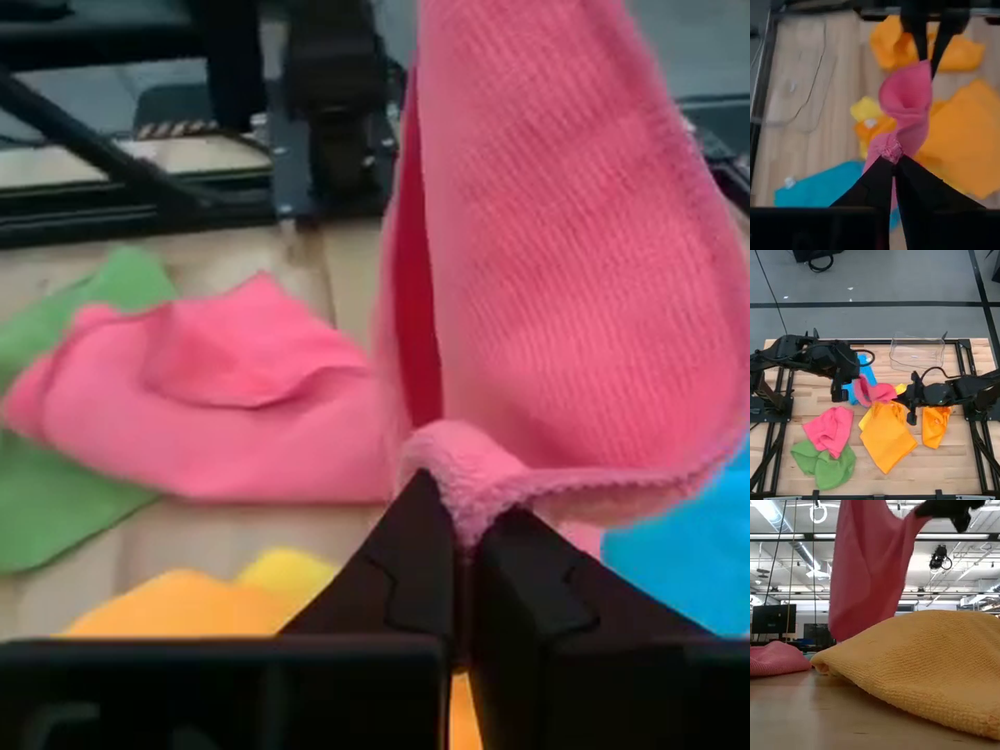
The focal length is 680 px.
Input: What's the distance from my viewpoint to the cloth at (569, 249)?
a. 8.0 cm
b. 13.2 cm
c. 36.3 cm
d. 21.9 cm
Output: b.
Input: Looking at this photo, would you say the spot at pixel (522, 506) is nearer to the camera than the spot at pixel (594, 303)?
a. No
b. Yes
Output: b.
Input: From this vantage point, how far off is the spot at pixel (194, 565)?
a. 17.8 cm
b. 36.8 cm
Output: b.
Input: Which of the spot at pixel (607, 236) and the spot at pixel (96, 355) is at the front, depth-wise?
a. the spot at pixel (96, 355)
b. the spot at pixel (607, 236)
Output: b.
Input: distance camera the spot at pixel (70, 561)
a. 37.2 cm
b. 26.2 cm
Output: a.
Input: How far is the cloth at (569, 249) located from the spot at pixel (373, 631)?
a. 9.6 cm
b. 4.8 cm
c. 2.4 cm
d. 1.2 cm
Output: a.
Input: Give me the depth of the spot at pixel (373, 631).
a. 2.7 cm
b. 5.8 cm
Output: b.
